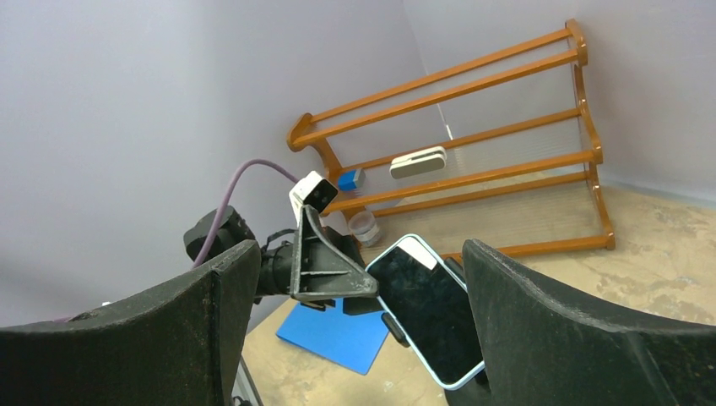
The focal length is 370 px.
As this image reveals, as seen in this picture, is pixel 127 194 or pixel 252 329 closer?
pixel 127 194

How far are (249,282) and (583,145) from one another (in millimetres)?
643

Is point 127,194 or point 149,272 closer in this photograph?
point 127,194

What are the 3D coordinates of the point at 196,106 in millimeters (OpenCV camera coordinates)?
(-297, -180, 643)

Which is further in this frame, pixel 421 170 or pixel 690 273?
pixel 421 170

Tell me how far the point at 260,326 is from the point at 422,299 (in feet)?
1.798

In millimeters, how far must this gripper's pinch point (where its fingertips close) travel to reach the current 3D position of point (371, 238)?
649

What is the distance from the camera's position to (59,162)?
55.9 cm

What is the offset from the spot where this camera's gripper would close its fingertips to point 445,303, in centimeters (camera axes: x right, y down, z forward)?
(7.7, 7.3, 19.5)

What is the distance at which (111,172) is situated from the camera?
1.972ft

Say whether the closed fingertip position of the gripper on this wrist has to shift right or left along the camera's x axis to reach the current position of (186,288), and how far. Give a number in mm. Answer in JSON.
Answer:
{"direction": "left", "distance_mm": 44}

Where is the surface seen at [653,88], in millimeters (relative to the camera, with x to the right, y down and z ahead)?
(412, -172, 517)

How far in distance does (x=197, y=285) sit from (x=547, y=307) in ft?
0.281

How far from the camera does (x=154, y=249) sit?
2.196ft

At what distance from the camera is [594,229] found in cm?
60.2

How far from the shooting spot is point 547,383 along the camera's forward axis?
8.2cm

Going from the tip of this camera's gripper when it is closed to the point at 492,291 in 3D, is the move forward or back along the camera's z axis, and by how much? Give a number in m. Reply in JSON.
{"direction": "back", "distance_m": 0.034}

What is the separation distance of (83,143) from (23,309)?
28.8 centimetres

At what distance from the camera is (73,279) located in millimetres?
614

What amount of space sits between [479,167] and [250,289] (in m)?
0.600

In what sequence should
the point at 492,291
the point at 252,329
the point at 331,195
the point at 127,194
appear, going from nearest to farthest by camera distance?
the point at 492,291 → the point at 331,195 → the point at 127,194 → the point at 252,329

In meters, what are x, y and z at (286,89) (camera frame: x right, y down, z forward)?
(-0.153, -0.235, 0.718)

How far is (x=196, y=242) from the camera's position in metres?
0.391

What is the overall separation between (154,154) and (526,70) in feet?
1.985

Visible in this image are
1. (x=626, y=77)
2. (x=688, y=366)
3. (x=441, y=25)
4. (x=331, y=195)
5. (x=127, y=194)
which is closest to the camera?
(x=688, y=366)

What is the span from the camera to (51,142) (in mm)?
547

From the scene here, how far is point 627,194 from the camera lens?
0.627 metres
